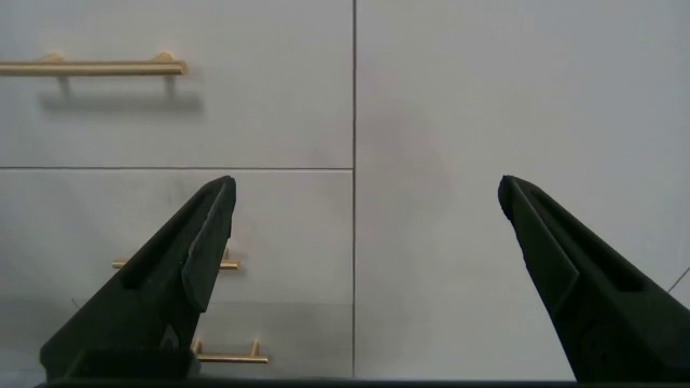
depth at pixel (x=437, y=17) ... 0.245 metres.
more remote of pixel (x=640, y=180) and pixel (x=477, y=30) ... Pixel (x=640, y=180).
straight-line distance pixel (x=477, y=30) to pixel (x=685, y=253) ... 0.408 metres.
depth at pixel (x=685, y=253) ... 0.423 metres.
